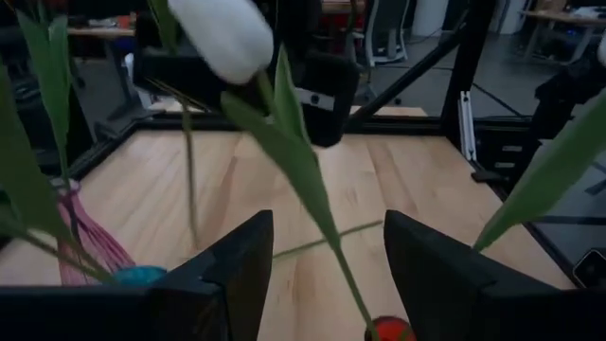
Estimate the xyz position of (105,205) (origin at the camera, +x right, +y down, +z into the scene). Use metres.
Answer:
(-0.314, 0.049, 0.479)

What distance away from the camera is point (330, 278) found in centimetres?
36.3

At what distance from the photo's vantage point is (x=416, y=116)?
742 millimetres

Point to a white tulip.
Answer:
(222,39)

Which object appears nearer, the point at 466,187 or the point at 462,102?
the point at 466,187

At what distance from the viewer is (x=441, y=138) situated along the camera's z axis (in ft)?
2.235

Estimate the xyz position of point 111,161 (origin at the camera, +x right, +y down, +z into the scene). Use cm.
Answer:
(-37.7, -2.4, 59.1)

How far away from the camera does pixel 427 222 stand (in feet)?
1.474

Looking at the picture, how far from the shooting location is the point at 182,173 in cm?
55.7

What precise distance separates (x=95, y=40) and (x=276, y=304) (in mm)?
3311

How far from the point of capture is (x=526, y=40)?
13.710ft

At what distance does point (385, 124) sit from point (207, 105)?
565 millimetres

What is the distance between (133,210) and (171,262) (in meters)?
0.140

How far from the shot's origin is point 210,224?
0.442 m

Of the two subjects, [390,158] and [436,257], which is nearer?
[436,257]

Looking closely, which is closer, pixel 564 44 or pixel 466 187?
pixel 466 187

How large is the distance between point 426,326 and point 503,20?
5494 millimetres

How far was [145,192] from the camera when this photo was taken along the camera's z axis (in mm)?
506
